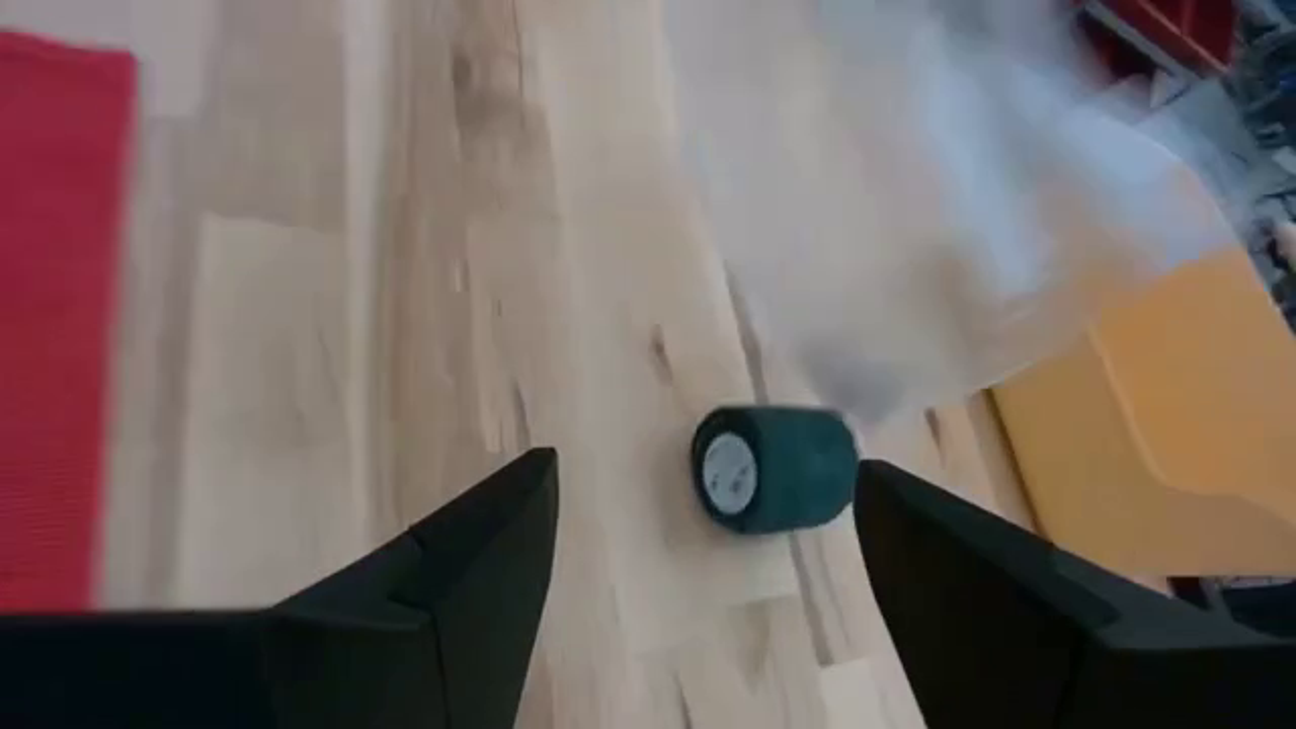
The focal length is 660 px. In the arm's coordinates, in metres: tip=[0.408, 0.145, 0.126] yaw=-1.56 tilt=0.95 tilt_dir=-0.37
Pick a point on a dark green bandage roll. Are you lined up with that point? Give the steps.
Dark green bandage roll: at (776, 462)
Where the gripper would land if lowered straight down: (491, 597)
Error right in the image: about 0.085 m
Error up in the image: about 0.046 m
Image right, in the arm's axes = (cos(yaw), sin(yaw)) = (cos(-1.56), sin(-1.56)) = (0.011, -1.000)
Image up, in the arm's axes = (-sin(yaw), cos(yaw)) = (1.000, 0.011)
Move = error right * image right + error up * image up = 0.085 * (0.011, -1.000) + 0.046 * (1.000, 0.011) = (0.047, -0.084) m
Target = tip + move = (0.408, 0.145) + (0.047, -0.084) = (0.455, 0.061) m
Length of the move = sqrt(0.047^2 + (-0.084)^2) = 0.096 m
Lined up (within 0.02 m)? 0.096 >= 0.02, so no
